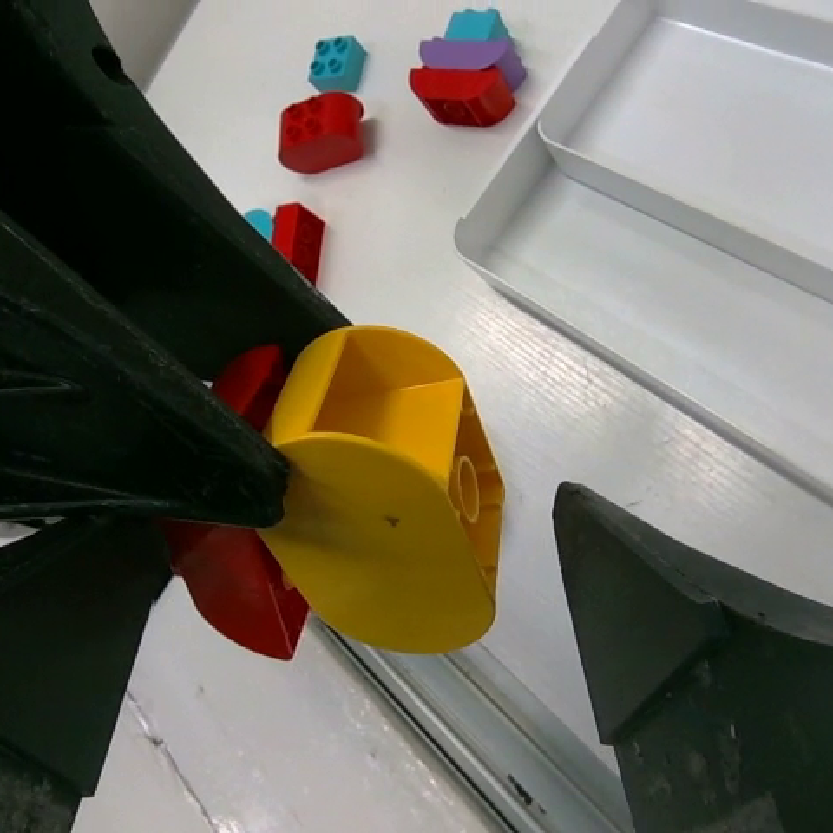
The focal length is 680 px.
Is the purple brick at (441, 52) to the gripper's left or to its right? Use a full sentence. To bring the tool in line with the purple brick at (441, 52), nudge it right.
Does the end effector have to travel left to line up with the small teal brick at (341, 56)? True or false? True.
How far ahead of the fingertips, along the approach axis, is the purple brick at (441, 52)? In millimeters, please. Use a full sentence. Projected onto the approach axis, the distance from the fingertips to the purple brick at (441, 52) comes to 357 mm.
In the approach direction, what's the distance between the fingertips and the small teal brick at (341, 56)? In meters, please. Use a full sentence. Along the tool axis, the small teal brick at (341, 56) sits beyond the tool tip by 0.42 m.
